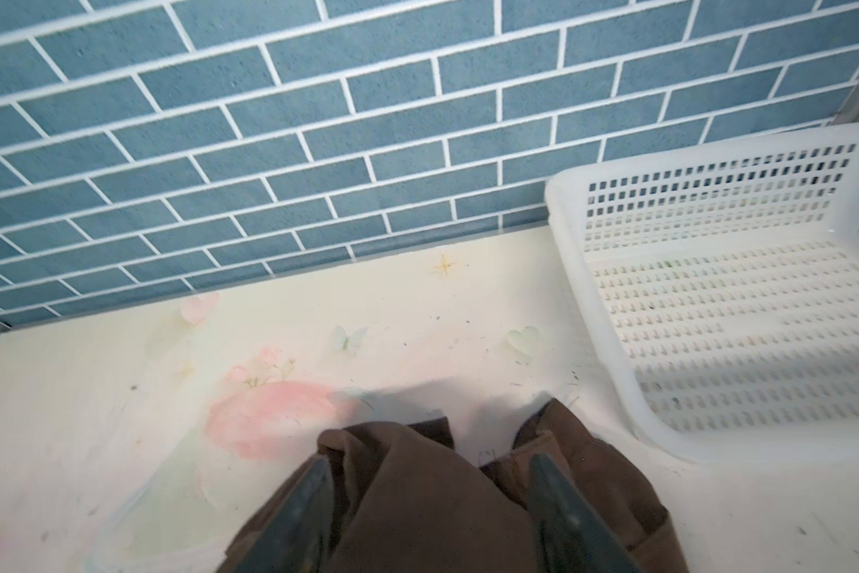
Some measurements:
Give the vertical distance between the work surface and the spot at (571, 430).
0.02 m
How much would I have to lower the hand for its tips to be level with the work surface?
0.24 m
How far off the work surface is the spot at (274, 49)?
0.25 m
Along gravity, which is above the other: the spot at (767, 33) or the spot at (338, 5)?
The spot at (338, 5)
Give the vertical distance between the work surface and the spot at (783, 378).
0.00 m
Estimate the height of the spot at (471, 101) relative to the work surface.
0.16 m
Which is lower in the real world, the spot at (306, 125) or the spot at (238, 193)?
The spot at (238, 193)
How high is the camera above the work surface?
0.34 m
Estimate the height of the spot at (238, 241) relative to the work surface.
0.05 m
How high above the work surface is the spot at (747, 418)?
0.00 m
